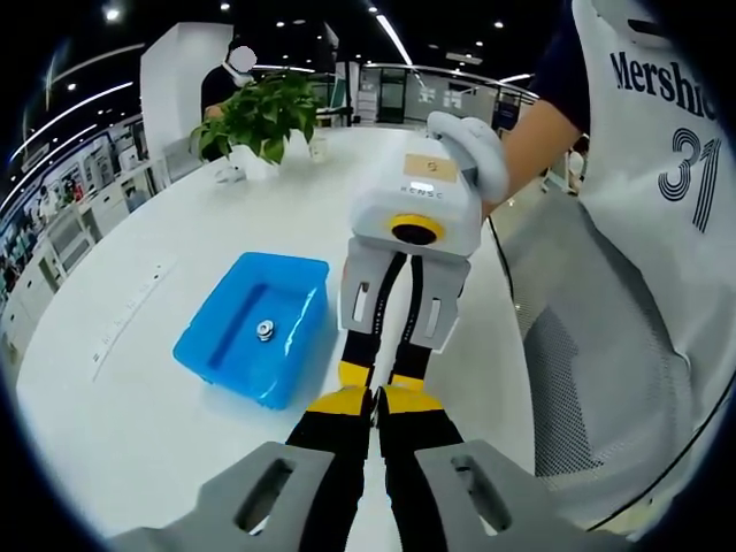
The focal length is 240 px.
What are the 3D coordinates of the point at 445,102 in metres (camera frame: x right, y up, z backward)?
(1.883, 4.489, -4.859)

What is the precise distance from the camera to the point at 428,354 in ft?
0.502

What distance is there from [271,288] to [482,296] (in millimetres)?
290

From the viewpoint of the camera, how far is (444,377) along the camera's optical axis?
22.7cm

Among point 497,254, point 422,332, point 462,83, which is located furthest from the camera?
point 462,83

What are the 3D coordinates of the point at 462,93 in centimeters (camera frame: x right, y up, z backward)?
(229.8, 466.7, -454.3)

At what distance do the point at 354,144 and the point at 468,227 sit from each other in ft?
3.616

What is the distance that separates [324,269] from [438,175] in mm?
190

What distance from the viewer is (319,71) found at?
4165mm

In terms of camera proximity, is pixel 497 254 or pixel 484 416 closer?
pixel 484 416

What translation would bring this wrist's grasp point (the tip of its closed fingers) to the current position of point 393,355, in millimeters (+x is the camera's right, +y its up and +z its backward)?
(19, -24, -132)

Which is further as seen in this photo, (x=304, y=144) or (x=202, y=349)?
(x=304, y=144)

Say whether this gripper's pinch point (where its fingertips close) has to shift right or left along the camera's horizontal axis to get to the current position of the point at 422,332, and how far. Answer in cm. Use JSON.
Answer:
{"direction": "right", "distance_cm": 3.0}

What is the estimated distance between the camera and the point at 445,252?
147 mm

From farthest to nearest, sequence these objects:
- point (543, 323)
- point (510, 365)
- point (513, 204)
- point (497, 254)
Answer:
point (513, 204) → point (497, 254) → point (543, 323) → point (510, 365)

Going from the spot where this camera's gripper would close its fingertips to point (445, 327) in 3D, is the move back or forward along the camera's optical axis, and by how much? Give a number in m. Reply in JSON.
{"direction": "forward", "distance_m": 0.040}

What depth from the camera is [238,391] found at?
0.506 feet

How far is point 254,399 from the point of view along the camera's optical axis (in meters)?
0.153

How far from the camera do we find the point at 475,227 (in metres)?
0.120

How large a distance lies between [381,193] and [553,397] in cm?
29.3

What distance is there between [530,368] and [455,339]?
129 millimetres

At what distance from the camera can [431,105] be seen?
502.2cm

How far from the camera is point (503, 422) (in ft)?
0.602

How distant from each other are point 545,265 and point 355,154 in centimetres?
78.7

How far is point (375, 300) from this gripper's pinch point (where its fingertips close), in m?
0.064

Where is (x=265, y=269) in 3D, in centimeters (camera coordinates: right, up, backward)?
(-14.0, 1.0, -29.5)
